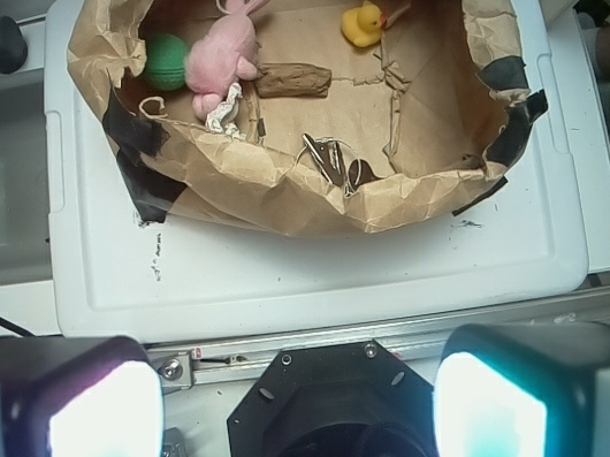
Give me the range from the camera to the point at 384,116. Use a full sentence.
The point at 384,116 lies at roughly 29.1 cm from the camera.

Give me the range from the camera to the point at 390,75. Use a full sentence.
The point at 390,75 lies at roughly 29.1 cm from the camera.

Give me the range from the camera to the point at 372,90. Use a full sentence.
The point at 372,90 lies at roughly 29.2 cm from the camera.

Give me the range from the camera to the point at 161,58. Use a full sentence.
The point at 161,58 lies at roughly 25.5 cm from the camera.

